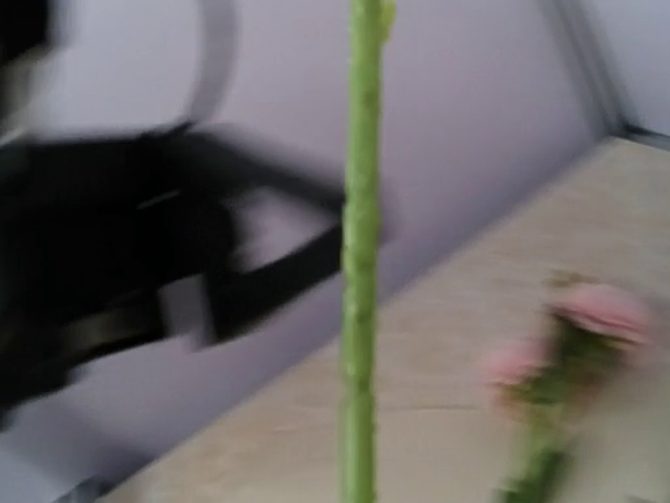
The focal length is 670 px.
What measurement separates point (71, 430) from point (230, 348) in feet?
0.649

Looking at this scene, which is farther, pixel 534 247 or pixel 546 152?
pixel 546 152

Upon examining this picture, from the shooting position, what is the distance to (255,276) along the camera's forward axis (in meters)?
0.186

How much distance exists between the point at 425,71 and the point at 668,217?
0.985ft

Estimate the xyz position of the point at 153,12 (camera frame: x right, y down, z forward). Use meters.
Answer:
(-0.173, -0.226, 0.600)

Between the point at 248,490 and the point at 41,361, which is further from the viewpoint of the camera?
the point at 248,490

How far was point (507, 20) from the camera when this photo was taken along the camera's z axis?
726 millimetres

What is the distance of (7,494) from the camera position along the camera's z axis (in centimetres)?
68.2

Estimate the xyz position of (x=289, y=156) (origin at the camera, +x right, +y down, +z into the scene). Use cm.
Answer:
(-4.7, -9.9, 68.5)

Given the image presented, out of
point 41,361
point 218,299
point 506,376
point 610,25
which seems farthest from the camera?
point 610,25

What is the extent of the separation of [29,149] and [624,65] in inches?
27.72

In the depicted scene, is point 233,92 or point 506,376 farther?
point 233,92

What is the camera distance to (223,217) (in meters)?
0.190

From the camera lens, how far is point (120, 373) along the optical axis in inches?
26.59

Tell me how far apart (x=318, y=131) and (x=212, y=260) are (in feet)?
1.674

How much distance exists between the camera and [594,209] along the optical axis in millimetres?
640

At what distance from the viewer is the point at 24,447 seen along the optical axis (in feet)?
2.206

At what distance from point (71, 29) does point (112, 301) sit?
1.586 ft

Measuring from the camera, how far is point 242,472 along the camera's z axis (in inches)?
23.11

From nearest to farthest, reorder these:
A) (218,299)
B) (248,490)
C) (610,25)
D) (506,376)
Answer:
(218,299)
(506,376)
(248,490)
(610,25)

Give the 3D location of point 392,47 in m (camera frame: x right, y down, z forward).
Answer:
(0.061, -0.217, 0.690)

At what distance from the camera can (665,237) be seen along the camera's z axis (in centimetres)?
54.8

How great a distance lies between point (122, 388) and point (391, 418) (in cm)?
30.3
